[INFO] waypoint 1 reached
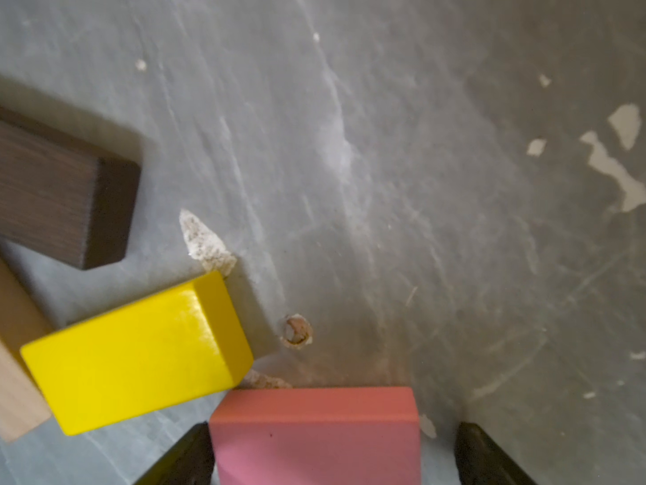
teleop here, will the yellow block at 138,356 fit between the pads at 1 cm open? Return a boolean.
False
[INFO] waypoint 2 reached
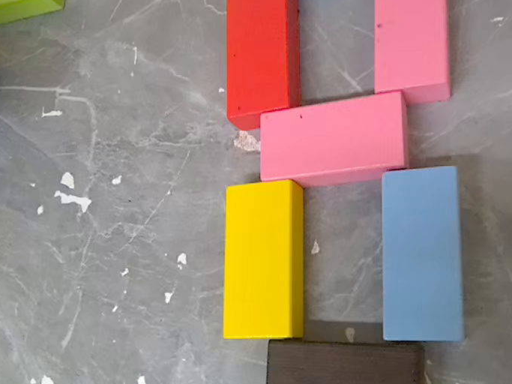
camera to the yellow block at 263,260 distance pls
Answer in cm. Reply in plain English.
From the lens, the yellow block at 263,260 is about 20.4 cm away.
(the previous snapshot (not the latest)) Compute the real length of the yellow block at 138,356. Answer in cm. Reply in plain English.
Tip to tip, the yellow block at 138,356 measures about 6.2 cm.
